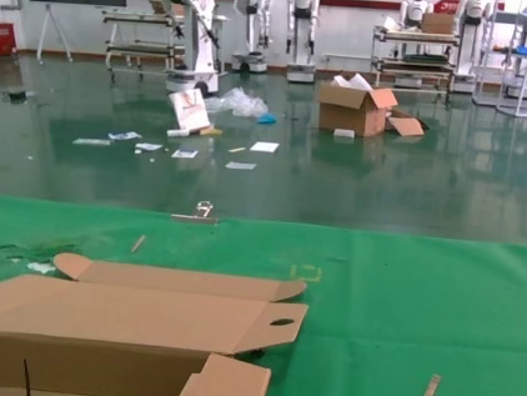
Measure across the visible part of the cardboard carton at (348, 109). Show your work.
Real size: about 56.7 cm
Edges: (320, 107), (384, 113)
Size in the image = sqrt((384 - 320)^2 + (113 - 107)^2) = 64 px
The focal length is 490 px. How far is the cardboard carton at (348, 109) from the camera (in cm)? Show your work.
Distance from the camera = focal length * real size / size in the image = 490 * 56.7 / 64 = 434.1 cm
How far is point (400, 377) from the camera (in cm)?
45.7
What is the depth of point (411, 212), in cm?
296.3
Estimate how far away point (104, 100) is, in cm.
473.4
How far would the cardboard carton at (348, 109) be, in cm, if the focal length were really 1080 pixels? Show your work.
Distance from the camera = focal length * real size / size in the image = 1080 * 56.7 / 64 = 956.8 cm
